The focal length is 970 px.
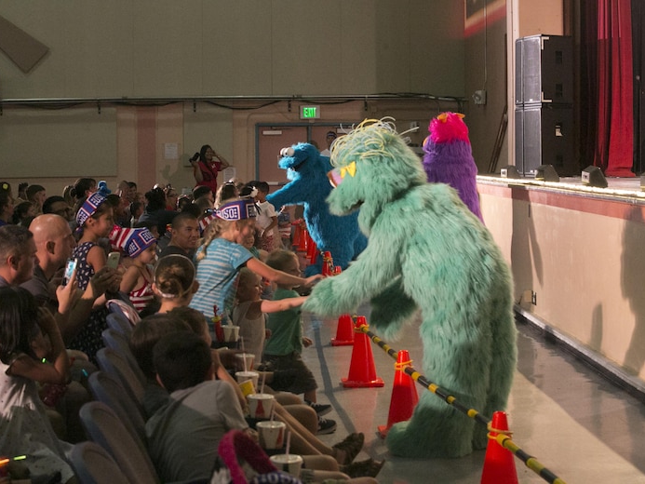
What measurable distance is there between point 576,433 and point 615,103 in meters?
7.46

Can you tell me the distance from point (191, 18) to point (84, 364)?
14212 mm

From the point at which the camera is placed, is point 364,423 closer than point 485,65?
Yes

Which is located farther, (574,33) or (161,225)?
(574,33)

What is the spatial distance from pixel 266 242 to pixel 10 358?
7.16 meters

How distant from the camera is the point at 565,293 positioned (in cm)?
777

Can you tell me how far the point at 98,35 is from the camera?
1785cm

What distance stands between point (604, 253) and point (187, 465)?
4.47 m

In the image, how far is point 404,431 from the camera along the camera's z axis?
4977 millimetres

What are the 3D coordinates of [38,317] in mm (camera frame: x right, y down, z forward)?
(-1058, 283, 3605)

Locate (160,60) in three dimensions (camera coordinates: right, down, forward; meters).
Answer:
(-3.00, -3.35, 17.92)

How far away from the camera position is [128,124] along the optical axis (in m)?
18.0

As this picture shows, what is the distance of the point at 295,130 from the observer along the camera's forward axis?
1820 centimetres

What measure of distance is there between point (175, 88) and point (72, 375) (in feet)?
46.3

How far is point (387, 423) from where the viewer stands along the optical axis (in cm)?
556

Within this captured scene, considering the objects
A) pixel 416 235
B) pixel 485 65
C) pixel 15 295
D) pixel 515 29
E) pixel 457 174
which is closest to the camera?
pixel 15 295

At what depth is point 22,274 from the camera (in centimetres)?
432

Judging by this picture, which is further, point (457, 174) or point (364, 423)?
point (457, 174)

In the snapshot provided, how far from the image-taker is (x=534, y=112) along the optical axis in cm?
1092

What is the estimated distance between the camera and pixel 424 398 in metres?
4.88

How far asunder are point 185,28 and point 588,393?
43.5 feet

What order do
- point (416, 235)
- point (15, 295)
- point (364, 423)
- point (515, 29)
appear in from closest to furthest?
1. point (15, 295)
2. point (416, 235)
3. point (364, 423)
4. point (515, 29)

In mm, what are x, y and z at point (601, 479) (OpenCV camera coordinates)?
(1341, 1142, 4674)
